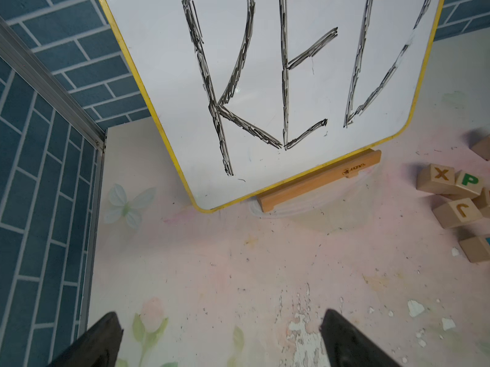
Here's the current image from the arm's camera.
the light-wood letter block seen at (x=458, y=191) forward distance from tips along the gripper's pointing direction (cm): 21
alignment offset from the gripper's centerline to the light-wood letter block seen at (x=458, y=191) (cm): right 35; down 4
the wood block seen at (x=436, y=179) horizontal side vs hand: right
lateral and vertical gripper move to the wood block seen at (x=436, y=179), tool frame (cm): right 32; down 3
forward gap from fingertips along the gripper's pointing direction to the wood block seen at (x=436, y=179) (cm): 22
